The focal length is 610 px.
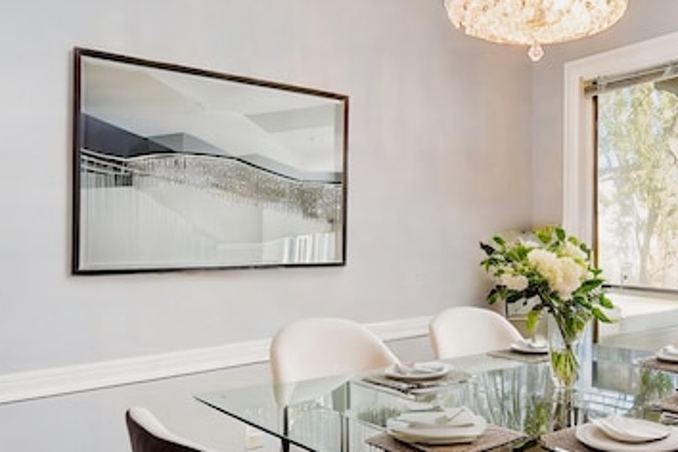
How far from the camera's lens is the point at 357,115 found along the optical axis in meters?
3.09

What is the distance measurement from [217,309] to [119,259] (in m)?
0.44

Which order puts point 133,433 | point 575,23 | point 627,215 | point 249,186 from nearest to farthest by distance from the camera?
point 133,433, point 575,23, point 249,186, point 627,215

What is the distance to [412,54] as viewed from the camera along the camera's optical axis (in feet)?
10.9

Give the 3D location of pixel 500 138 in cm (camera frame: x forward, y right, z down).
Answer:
(365, 100, -53)

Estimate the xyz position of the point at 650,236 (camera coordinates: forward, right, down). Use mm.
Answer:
(3216, 1757, 57)

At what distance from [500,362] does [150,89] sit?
1.71 metres

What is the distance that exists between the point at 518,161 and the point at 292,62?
62.9 inches

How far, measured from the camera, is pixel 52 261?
237cm

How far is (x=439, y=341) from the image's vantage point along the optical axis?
100 inches

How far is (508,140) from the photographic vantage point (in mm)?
3688

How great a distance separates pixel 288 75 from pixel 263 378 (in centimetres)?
136

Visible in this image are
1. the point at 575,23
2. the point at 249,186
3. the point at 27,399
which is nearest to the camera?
the point at 575,23

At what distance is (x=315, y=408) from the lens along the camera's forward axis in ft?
5.86

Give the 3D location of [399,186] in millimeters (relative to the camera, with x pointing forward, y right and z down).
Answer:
(3240, 331, -206)

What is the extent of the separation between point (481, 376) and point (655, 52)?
2.12m

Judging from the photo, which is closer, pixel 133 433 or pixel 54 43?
pixel 133 433

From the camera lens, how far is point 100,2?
248cm

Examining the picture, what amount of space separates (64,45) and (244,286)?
3.66 ft

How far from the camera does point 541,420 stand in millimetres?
1538

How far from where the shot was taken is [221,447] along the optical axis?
272cm

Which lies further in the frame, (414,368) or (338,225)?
(338,225)

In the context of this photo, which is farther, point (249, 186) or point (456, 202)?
point (456, 202)
